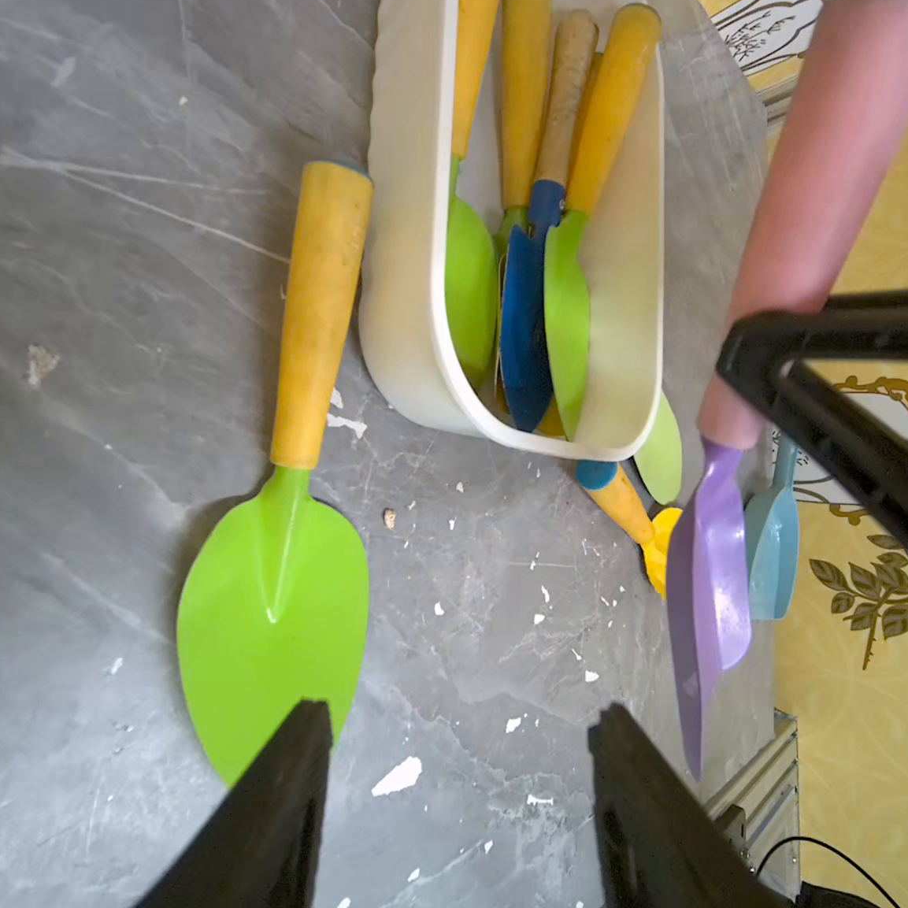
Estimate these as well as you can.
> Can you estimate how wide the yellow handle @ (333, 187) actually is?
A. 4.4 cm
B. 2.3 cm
B.
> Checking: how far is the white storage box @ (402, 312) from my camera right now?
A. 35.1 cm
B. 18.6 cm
B.
